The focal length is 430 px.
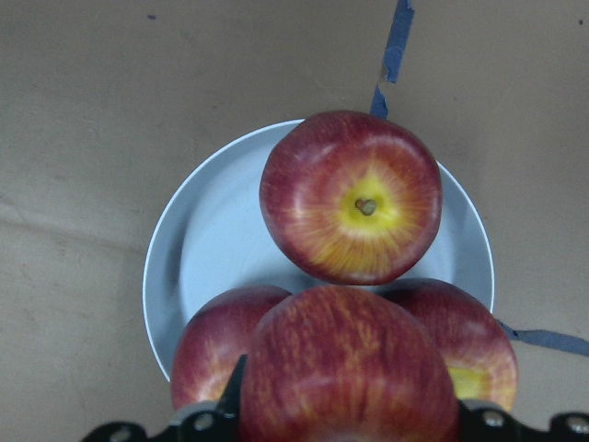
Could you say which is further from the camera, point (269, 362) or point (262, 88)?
point (262, 88)

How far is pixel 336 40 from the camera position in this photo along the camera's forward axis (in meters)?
0.224

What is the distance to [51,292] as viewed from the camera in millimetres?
236

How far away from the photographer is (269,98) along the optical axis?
22.7 centimetres

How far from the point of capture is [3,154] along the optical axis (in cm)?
22.5

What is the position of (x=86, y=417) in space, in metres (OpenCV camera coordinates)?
(-0.121, 0.113, 0.247)

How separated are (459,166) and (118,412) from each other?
240 mm

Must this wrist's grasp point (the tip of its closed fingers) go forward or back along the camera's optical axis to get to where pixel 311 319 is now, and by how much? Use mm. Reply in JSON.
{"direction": "back", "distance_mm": 33}

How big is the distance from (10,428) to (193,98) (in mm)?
217

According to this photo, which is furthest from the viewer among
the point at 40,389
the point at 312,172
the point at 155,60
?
the point at 40,389

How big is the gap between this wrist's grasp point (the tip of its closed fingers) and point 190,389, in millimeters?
62

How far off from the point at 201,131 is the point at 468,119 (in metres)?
0.145

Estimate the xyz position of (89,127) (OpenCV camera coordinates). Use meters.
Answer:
(-0.109, -0.050, 0.225)

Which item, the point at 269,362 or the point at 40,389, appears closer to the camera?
the point at 269,362

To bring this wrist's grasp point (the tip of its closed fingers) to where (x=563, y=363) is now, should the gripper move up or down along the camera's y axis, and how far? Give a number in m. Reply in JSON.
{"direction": "down", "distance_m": 0.026}

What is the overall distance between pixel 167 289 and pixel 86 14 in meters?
0.148

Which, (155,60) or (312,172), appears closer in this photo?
(312,172)

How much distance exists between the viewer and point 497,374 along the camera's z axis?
0.178m

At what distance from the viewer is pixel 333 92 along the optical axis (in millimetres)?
228

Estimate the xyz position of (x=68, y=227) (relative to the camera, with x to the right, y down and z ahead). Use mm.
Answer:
(-123, 3, 232)

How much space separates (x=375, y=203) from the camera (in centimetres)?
16.5

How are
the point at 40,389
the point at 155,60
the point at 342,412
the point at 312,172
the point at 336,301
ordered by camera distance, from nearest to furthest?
the point at 342,412 < the point at 336,301 < the point at 312,172 < the point at 155,60 < the point at 40,389

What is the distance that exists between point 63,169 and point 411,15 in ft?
0.662

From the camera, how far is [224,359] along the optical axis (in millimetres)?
177

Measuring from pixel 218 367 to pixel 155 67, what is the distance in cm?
15.4

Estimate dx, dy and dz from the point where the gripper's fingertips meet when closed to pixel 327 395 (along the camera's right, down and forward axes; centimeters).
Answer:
(-0.4, -1.2, -4.8)

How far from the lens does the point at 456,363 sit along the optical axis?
0.576ft
